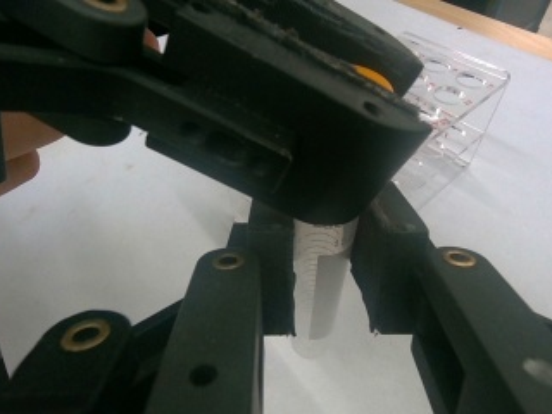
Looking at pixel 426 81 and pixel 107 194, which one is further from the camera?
pixel 107 194

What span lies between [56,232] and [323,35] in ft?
0.75

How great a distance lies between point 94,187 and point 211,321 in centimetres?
23.7

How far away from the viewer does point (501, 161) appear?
267 mm

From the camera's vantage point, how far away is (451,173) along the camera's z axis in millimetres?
258

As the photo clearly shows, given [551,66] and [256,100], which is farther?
[551,66]

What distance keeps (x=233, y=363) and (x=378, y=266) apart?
0.141 feet

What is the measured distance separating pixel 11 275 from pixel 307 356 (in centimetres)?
17.5

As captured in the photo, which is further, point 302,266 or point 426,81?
point 426,81

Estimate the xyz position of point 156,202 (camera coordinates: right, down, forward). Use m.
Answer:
(-0.080, -0.003, 0.255)

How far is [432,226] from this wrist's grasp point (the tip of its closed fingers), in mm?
144

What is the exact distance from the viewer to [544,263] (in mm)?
209

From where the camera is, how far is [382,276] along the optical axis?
0.272ft

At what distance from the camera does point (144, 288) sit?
0.694ft

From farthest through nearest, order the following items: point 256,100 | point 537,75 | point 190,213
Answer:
point 537,75 > point 190,213 > point 256,100

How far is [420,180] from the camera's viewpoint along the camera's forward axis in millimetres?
253

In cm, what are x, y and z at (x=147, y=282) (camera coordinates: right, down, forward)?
(-7.2, 4.2, 21.4)

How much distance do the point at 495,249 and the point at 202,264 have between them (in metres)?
0.20

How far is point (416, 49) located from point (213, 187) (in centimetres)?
16.3

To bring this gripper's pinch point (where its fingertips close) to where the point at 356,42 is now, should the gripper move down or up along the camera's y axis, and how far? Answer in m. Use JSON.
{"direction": "up", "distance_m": 0.039}

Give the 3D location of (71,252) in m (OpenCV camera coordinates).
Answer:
(-0.122, 0.027, 0.230)

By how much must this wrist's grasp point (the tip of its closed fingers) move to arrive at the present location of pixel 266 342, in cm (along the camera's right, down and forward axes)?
(-1.9, 6.1, 7.6)

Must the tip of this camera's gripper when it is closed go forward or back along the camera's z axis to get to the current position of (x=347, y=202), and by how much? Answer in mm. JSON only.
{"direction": "back", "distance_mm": 56}

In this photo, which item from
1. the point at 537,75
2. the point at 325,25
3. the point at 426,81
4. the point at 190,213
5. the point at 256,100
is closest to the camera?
the point at 256,100

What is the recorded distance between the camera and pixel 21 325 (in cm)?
20.0

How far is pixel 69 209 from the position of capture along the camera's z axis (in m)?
0.25

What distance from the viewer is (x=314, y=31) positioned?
0.232 feet
